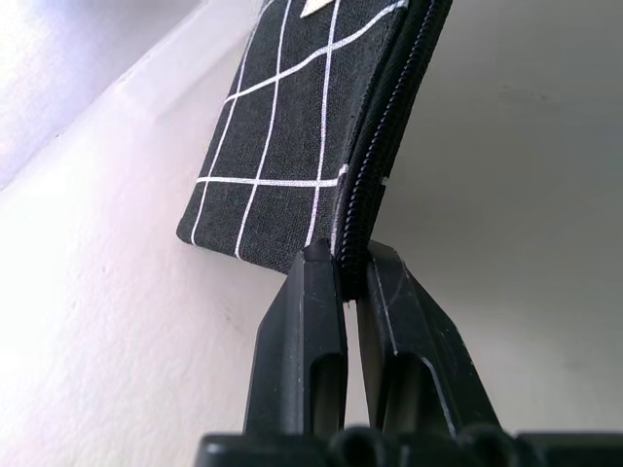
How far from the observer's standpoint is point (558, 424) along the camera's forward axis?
0.12m

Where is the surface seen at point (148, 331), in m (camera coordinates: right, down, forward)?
(-0.072, 0.043, 0.169)

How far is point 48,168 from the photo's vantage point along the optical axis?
0.743 feet

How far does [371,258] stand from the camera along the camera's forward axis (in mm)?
81

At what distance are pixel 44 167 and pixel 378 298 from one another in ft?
0.78

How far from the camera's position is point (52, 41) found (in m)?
0.28

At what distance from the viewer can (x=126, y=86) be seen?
0.788ft

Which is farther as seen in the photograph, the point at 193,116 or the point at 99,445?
the point at 193,116

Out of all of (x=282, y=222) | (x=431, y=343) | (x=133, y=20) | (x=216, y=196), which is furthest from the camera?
(x=133, y=20)

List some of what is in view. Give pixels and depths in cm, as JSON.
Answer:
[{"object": "pouch", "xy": [291, 146], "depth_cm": 14.5}]

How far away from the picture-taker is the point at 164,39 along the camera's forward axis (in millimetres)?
251

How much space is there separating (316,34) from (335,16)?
1.2cm

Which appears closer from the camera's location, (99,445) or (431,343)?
(431,343)

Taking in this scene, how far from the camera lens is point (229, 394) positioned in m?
0.15

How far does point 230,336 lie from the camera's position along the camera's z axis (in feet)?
0.52

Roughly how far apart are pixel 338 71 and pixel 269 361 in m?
0.10

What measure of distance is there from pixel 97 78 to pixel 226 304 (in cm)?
19.0

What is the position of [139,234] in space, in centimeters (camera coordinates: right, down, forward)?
(-8.5, 0.0, 19.1)
